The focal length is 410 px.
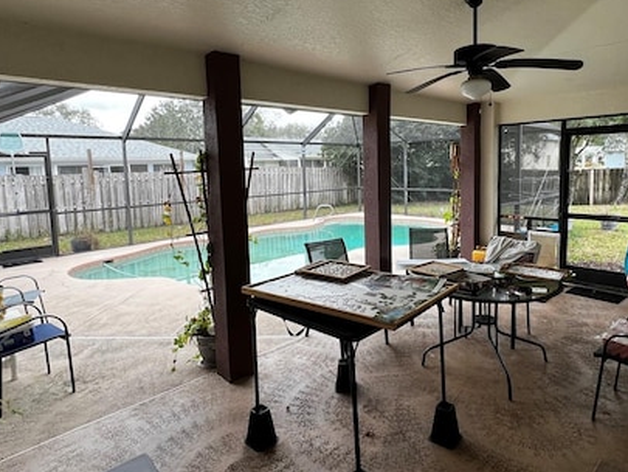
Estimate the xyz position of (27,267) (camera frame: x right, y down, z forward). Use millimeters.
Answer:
(-4462, 446, 6891)

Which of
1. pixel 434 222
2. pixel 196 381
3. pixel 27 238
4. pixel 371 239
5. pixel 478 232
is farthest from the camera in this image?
pixel 434 222

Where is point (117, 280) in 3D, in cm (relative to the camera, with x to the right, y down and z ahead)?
(-273, 58, 606)

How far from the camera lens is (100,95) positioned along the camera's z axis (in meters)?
8.08

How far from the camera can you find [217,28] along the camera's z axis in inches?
94.2

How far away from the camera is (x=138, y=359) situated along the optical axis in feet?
11.8

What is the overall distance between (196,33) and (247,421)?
2.41 metres

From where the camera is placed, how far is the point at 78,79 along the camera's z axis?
8.07ft

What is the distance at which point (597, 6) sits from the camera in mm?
2125

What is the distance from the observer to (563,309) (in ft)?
13.4

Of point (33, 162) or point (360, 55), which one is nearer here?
point (360, 55)

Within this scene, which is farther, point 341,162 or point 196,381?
point 341,162

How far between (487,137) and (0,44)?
516 centimetres

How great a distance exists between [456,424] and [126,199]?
7.42 m

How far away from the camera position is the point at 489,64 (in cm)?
221

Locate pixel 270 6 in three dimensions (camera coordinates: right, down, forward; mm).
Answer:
(-221, -1214, 2070)

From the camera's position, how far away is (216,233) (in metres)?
3.06

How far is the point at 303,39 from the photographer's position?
103 inches

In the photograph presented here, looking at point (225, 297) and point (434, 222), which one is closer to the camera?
point (225, 297)

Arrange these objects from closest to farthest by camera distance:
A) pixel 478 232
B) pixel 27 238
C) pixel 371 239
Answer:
pixel 371 239 < pixel 478 232 < pixel 27 238

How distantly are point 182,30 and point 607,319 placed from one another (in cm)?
440

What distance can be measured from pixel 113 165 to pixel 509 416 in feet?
26.1

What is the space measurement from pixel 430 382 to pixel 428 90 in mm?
3113
